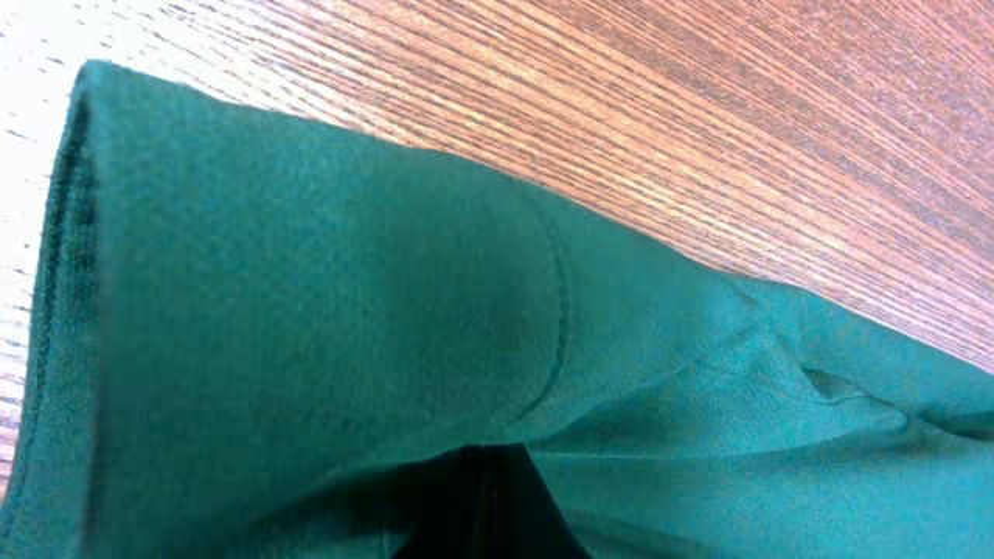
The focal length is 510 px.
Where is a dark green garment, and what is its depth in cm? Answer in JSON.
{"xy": [336, 308], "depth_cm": 8.5}
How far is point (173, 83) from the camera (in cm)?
8.4
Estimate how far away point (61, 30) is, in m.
0.08
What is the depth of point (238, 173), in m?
0.08
